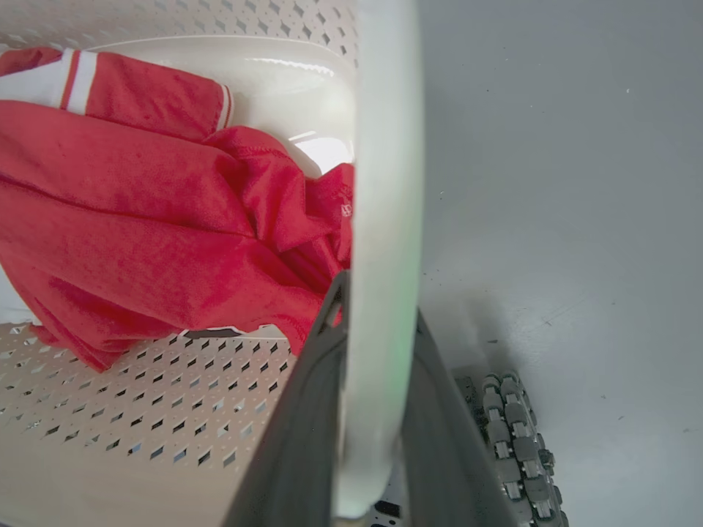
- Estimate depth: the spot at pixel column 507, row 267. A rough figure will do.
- 39 centimeters
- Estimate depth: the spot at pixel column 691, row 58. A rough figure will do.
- 31 centimeters
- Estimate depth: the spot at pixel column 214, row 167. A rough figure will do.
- 19 centimeters
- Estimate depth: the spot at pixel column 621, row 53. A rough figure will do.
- 32 centimeters
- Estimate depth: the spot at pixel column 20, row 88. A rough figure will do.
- 19 centimeters
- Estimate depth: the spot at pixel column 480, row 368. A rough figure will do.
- 44 centimeters
